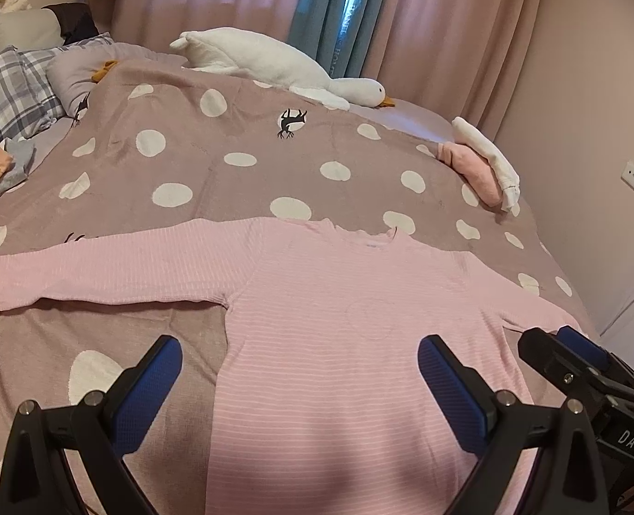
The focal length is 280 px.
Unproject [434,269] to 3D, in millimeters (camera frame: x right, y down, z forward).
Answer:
(178, 18, 405)

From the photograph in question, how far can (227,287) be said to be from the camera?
0.964 ft

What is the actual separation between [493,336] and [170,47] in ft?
3.270

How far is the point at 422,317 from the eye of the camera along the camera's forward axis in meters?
0.329

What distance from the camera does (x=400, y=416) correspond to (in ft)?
0.754

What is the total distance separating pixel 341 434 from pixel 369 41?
4.852ft

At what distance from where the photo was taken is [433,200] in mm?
619

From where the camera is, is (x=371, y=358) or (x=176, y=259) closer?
(x=371, y=358)

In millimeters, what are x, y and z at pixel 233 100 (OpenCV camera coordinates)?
(-193, -370, 576)

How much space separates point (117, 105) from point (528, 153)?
1.769 metres

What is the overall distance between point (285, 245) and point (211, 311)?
14.0cm

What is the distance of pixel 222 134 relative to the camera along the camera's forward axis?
1.839 feet

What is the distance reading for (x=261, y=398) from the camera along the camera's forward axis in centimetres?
21.3

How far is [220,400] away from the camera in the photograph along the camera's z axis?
19.9 centimetres

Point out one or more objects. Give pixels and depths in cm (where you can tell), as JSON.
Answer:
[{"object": "polka-dot bed cover", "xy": [220, 172], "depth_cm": 47.8}, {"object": "wall", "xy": [603, 117]}, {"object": "white goose plush", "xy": [275, 66], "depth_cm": 66.0}]

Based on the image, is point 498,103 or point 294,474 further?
point 498,103

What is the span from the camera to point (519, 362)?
31.7cm

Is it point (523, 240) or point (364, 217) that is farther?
point (523, 240)
